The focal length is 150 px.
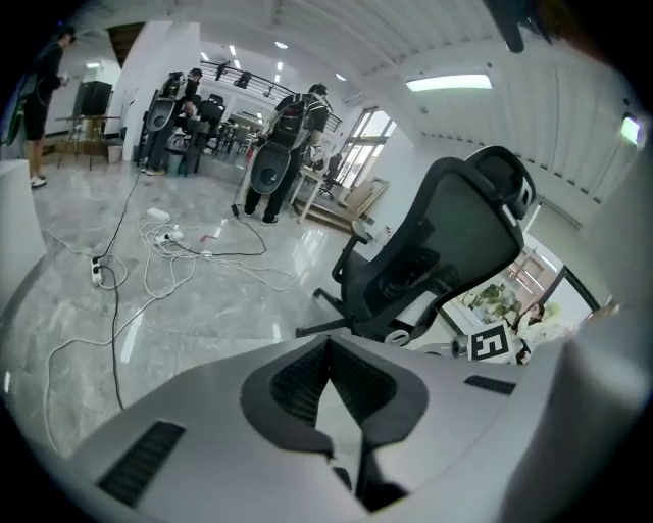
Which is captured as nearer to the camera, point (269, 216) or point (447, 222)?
point (447, 222)

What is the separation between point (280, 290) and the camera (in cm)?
106.1

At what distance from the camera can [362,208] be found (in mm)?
3976

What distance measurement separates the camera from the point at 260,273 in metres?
1.095

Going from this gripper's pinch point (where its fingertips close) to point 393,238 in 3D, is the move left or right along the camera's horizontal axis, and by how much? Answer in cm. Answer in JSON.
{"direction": "right", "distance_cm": 22.8}

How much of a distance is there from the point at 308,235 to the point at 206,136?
2.731 metres

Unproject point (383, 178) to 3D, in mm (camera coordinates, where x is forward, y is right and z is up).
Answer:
(3768, 1573, 2218)

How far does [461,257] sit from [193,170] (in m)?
3.495

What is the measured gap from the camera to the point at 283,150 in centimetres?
118.7

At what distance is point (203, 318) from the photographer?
631 mm

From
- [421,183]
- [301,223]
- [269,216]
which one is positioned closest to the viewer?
[421,183]

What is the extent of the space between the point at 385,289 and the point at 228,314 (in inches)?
31.39

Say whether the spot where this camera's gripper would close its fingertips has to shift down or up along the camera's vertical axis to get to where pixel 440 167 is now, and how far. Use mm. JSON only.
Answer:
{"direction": "up", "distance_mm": 306}

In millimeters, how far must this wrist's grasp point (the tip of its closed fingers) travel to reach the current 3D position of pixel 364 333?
603

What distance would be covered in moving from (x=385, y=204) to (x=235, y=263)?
3.631 metres

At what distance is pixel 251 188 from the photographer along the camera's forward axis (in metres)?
1.495

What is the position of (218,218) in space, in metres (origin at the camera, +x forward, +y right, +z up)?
(1.370, -1.089, 0.426)

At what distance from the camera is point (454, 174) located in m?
0.313

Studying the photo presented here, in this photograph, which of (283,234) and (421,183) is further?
(283,234)

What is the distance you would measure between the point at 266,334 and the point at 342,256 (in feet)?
1.909

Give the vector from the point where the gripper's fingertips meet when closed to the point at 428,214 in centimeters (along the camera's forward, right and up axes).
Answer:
(29.4, 30.1, 19.1)

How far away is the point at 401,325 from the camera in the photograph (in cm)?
56.2

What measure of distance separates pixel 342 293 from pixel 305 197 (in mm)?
2882

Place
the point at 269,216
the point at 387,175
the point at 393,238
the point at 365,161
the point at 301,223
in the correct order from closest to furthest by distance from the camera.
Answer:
the point at 393,238 → the point at 269,216 → the point at 301,223 → the point at 387,175 → the point at 365,161

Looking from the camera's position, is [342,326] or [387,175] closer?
[342,326]

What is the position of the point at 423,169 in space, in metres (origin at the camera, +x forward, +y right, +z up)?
(2.829, 2.218, 2.042)

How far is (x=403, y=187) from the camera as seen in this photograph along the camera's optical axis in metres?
3.231
